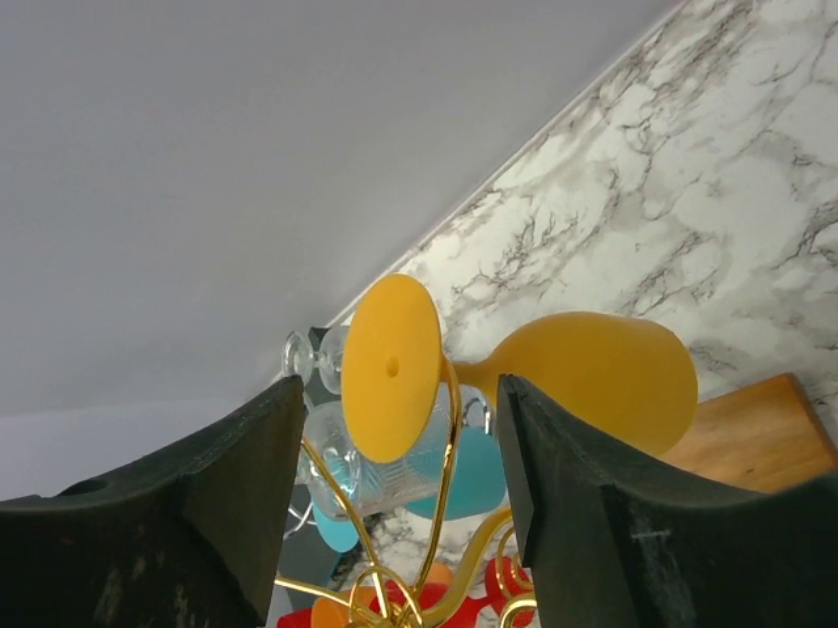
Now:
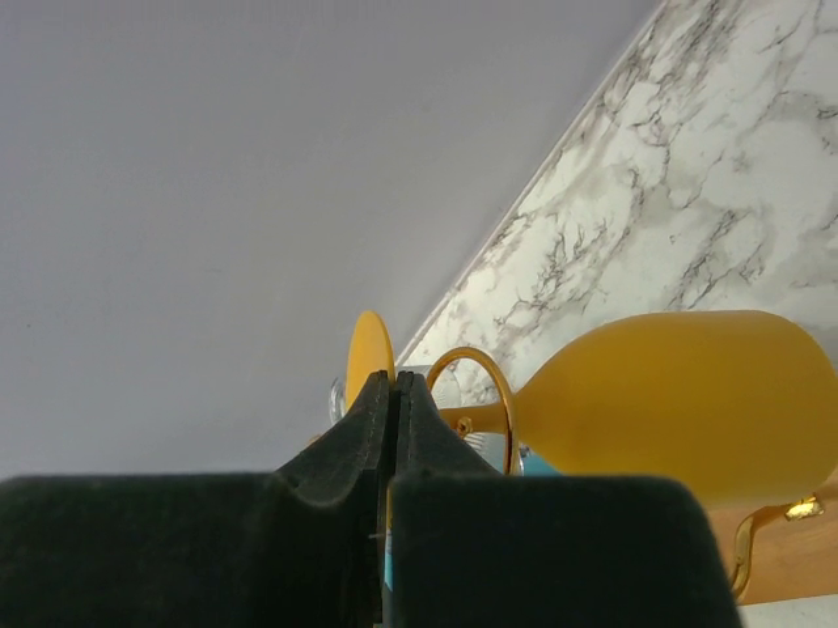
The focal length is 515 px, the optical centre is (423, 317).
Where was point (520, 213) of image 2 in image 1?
[495, 188]
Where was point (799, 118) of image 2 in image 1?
[776, 159]
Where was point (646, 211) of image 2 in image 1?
[618, 214]
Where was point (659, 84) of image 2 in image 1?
[655, 91]
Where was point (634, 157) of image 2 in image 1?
[617, 158]
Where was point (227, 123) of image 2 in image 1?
[210, 47]
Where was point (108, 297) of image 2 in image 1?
[50, 208]
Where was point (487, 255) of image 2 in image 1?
[455, 222]
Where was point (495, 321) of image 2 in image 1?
[453, 288]
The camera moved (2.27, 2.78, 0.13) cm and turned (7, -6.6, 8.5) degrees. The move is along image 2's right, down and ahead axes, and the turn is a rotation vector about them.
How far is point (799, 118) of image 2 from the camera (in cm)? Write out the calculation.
Same point in image 1: (776, 159)
Lens distortion: small
Corrected for the turn = (776, 159) rotated by (-7, 6.6, -8.5) degrees = (830, 158)
Parallax in y = 158 - 118 = 40 px
Pixels from centre = 158 - 317 = -159 px
Depth = (focal length * move down - pixels from centre * move ahead) / parallax = (515 * 2.78 - (-159) * 0.13) / 40 = (1431.7 - (-20.67)) / 40 = 1452.37 / 40 = 36.3 cm
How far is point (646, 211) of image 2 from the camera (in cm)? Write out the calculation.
Same point in image 1: (618, 214)
Lens distortion: small
Corrected for the turn = (618, 214) rotated by (-7, 6.6, -8.5) degrees = (671, 242)
Parallax in y = 242 - 211 = 31 px
Pixels from centre = 242 - 317 = -75 px
Depth = (focal length * move down - pixels from centre * move ahead) / parallax = (515 * 2.78 - (-75) * 0.13) / 31 = (1431.7 - (-9.75)) / 31 = 1441.45 / 31 = 46.5 cm
